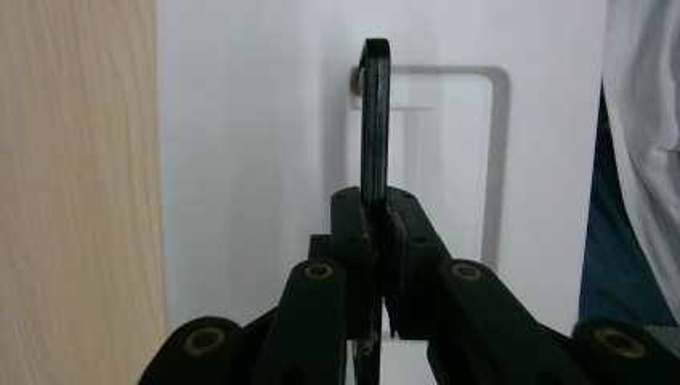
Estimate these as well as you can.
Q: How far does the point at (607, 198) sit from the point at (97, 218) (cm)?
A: 47.1 centimetres
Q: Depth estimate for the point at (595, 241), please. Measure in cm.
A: 32.1 centimetres
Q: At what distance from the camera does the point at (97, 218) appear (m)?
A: 0.317 metres
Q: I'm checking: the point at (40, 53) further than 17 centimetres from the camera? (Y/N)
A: Y
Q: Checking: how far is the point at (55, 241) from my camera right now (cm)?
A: 32.4 centimetres
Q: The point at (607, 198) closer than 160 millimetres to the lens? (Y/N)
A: N
